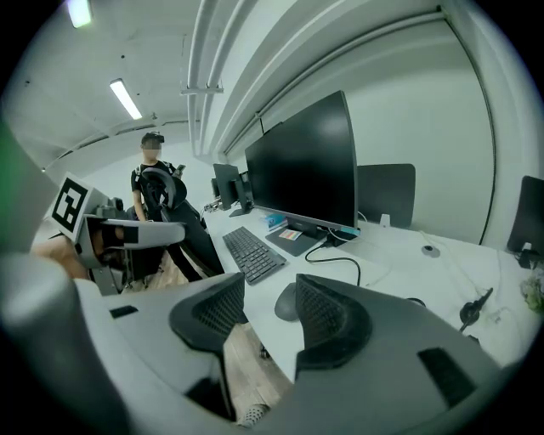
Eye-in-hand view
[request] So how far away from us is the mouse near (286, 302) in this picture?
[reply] 23.8 centimetres from the camera.
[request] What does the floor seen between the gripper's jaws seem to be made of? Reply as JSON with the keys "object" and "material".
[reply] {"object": "floor", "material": "wood or wood-look planks"}
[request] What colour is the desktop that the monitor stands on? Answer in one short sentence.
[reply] The desktop is white.
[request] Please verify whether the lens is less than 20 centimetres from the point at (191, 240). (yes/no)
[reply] no
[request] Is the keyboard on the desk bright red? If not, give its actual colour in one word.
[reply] Black
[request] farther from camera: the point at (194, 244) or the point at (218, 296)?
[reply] The point at (194, 244) is farther.
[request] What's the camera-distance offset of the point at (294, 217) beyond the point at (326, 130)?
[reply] Close to 19.2 centimetres.
